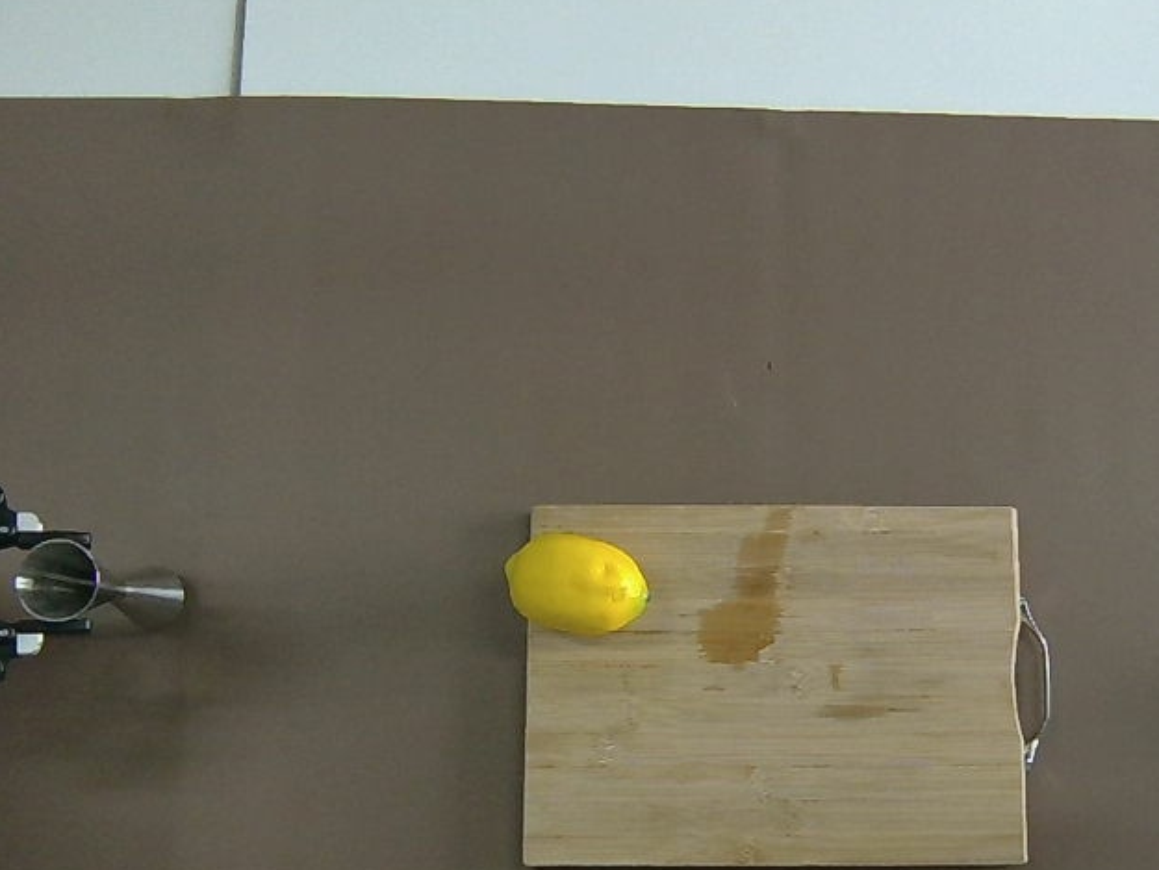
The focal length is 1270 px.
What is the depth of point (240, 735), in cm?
85.7
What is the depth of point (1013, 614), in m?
0.864
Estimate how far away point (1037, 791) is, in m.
0.859
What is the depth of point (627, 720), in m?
0.853
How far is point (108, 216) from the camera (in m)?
0.921
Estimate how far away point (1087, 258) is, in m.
0.924
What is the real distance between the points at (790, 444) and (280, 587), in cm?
36.8
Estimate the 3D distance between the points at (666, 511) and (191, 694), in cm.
34.3
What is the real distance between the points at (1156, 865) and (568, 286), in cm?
57.6
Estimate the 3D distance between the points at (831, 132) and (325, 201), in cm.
37.3
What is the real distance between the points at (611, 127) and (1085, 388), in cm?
39.4
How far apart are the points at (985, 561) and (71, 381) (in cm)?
65.2
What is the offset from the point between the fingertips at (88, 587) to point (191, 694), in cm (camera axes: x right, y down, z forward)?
2.2, 7.2, 9.0
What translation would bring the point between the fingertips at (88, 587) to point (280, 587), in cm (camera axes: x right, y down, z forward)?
7.3, -0.1, 11.4
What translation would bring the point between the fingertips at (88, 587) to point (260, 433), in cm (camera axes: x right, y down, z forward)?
5.5, -10.9, 12.4
